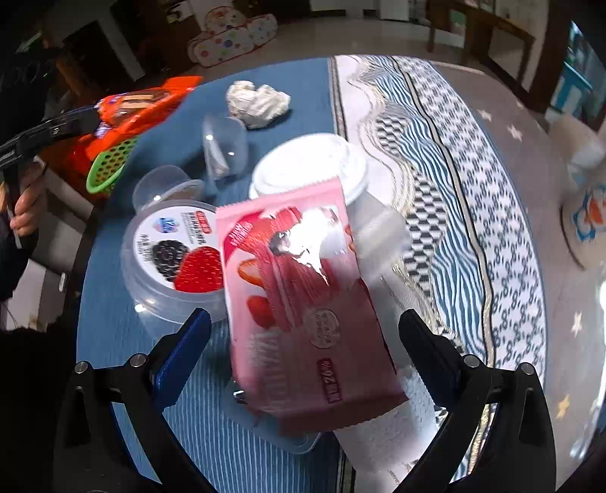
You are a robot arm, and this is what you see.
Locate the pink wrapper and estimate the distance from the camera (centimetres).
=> x=303, y=299, 10.5cm
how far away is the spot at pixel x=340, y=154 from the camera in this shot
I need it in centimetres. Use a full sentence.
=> In camera coordinates, the spot at pixel x=340, y=154 has a depth of 14.8cm.
